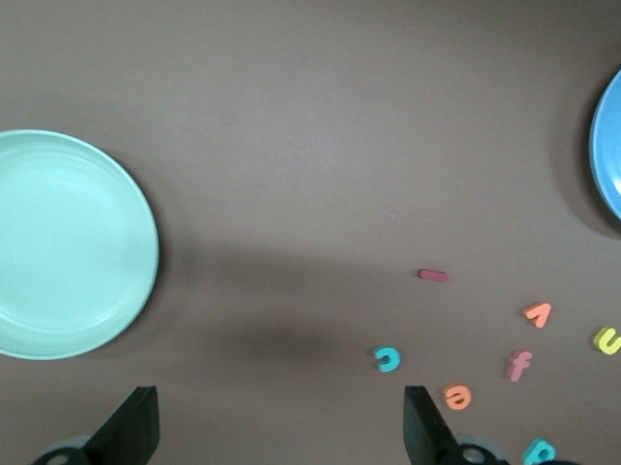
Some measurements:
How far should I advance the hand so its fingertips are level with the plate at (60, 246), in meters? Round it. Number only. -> 0.21
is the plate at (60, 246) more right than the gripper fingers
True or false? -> false
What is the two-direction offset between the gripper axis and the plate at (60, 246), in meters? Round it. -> 0.21 to the left and 0.04 up
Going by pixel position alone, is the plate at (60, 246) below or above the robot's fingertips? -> above
